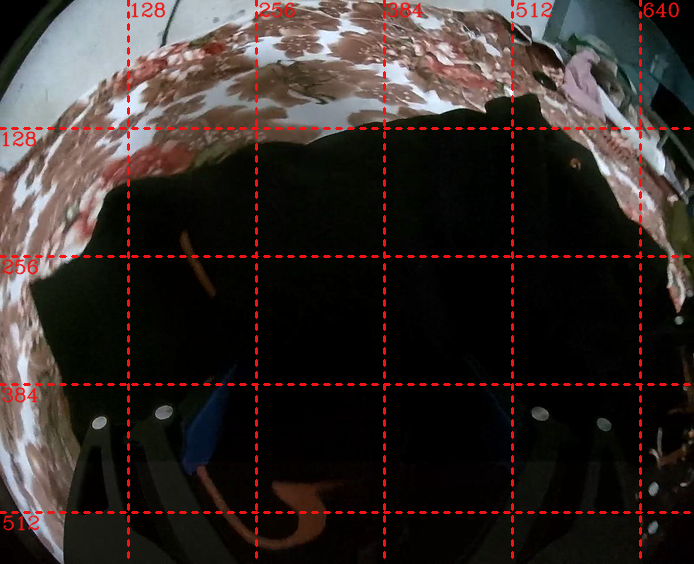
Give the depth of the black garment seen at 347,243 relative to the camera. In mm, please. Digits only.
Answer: 129
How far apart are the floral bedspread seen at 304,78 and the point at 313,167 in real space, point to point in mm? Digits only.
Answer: 267
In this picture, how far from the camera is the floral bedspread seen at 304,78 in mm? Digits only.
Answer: 285
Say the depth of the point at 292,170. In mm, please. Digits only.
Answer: 143
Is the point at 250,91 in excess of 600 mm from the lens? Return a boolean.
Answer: False
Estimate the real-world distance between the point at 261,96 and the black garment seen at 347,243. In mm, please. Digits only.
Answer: 270
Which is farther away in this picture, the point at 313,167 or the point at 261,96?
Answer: point at 261,96
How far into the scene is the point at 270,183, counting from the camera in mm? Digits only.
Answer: 141
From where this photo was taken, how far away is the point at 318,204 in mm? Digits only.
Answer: 135
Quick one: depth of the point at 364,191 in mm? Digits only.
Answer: 136
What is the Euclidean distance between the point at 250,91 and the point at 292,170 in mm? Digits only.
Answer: 238
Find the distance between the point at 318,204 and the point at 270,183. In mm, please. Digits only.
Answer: 34
